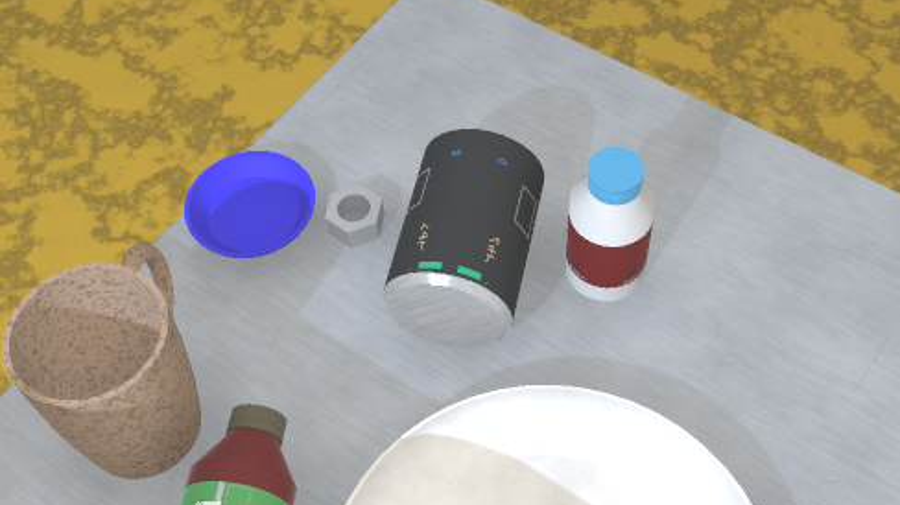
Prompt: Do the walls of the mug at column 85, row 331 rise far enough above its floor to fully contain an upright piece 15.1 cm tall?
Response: no

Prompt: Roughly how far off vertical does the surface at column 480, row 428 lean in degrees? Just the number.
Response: 56

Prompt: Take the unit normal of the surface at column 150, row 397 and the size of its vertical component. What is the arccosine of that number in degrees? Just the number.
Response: 89

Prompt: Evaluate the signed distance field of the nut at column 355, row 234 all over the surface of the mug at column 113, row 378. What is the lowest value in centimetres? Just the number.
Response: 10.2

